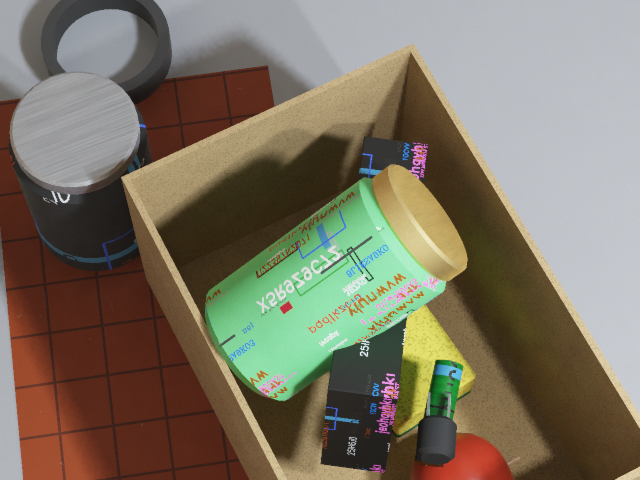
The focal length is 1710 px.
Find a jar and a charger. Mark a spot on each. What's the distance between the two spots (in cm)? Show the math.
Jar: pixel (79, 166), depth ≈ 106.0 cm
Charger: pixel (436, 437), depth ≈ 103.0 cm
Offset across the image ≈ 27.4 cm
Depth offset = 106.0 − 103.0 = 3.0 cm
Total distance = √(offset across the image² + depth offset²) = √(27.4² + 3.0²) = 27.6 cm
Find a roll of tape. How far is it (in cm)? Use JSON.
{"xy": [136, 7], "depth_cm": 125.1}
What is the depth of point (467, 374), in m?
1.12
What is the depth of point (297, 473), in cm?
112.9
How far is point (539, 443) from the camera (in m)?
1.14
